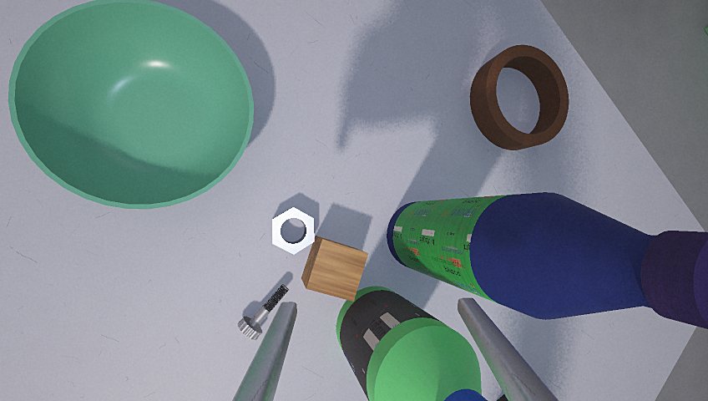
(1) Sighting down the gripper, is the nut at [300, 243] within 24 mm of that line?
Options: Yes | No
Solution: No
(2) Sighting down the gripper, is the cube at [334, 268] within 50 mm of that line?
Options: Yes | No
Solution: Yes
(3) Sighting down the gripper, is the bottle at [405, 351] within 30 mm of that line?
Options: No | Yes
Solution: No
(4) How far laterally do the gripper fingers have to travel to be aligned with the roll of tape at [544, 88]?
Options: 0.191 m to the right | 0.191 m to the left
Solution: 0.191 m to the right
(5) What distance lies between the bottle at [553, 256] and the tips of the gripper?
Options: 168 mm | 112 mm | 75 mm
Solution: 75 mm
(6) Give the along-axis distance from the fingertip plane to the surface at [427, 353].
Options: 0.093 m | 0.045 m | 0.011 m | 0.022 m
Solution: 0.022 m
